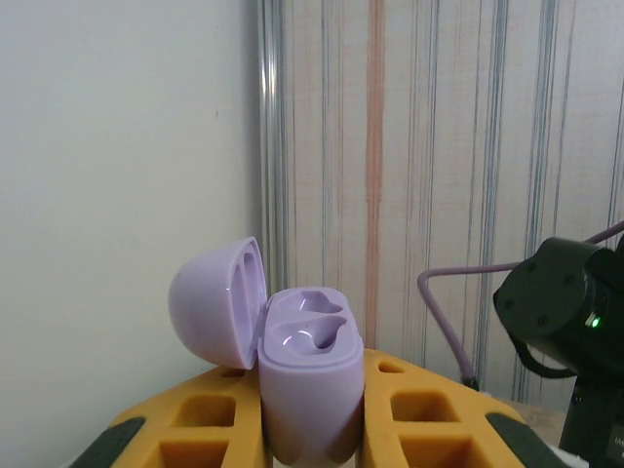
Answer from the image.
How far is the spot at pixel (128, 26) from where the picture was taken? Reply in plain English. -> Maybe 63.3 cm.
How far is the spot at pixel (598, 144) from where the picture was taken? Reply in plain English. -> Maybe 61.2 cm.
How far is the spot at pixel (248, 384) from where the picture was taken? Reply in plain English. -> Maybe 7.4 cm.
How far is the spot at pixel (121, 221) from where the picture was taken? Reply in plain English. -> Maybe 65.4 cm.
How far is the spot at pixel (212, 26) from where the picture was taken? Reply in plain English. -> Maybe 79.8 cm.
